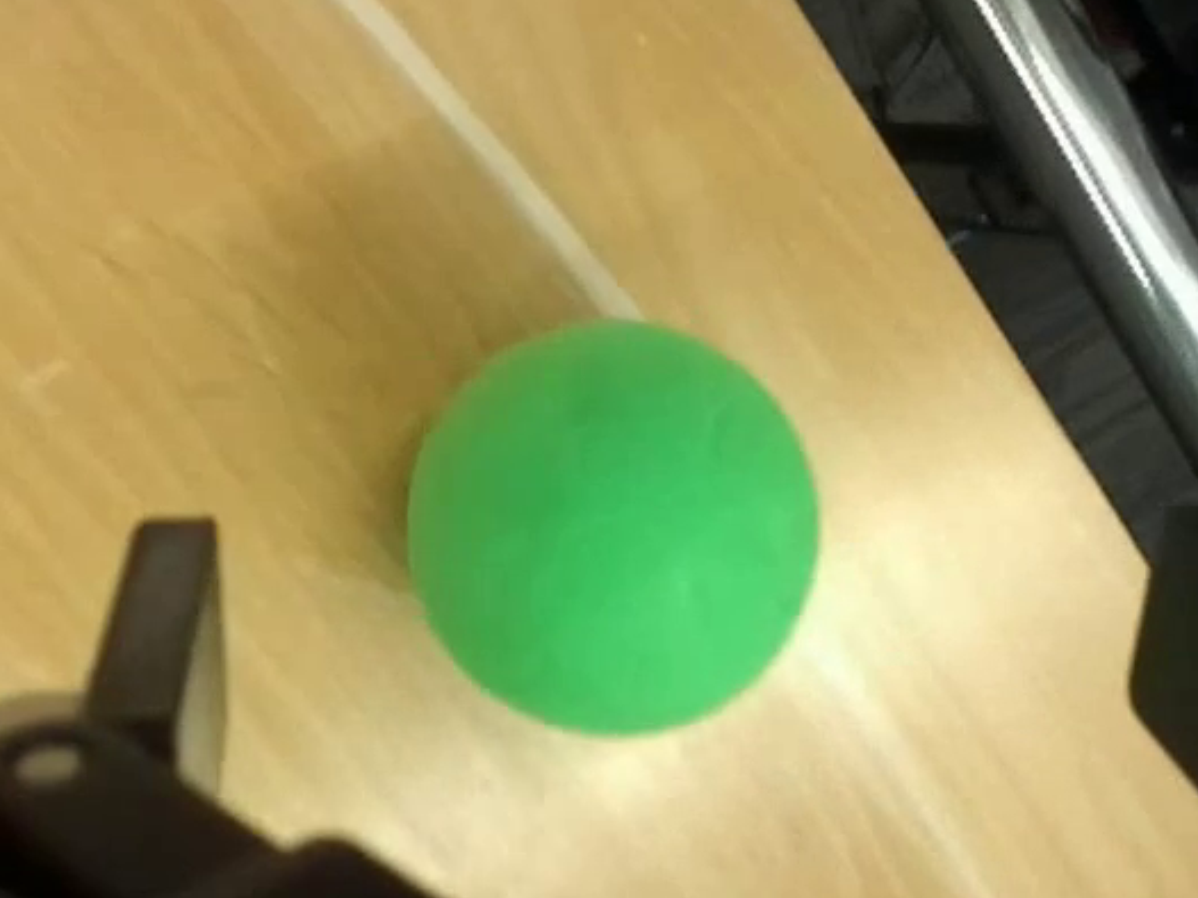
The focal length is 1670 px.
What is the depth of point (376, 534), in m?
0.267
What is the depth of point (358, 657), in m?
0.269
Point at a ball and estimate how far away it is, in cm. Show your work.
Pixel: (613, 529)
Endpoints: (469, 383), (760, 675)
Size in pixels = √((760 − 469)² + (675 − 383)²) = 412 px
Physical size ≈ 5.9 cm
Distance = focal length × physical size ÷ size in pixels = 1670 × 5.9 ÷ 412 = 23.9 cm
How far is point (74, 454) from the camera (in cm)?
24.7
